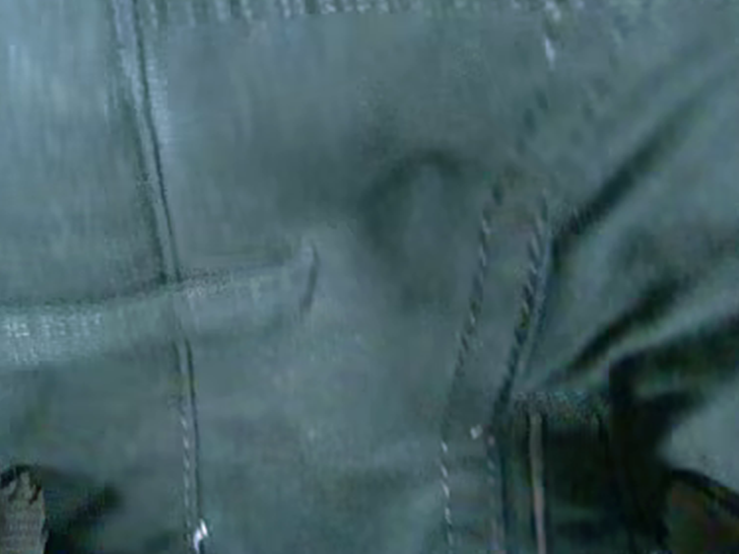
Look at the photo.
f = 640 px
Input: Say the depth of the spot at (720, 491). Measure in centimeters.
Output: Approximately 8 centimeters.
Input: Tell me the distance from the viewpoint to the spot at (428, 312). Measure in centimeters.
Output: Maybe 11 centimeters.
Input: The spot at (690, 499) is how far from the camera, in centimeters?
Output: Close to 9 centimeters.
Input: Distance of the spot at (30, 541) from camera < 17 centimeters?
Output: yes
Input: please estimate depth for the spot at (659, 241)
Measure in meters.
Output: 0.11 meters from the camera.
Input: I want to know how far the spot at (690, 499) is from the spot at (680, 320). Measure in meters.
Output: About 0.03 meters apart.
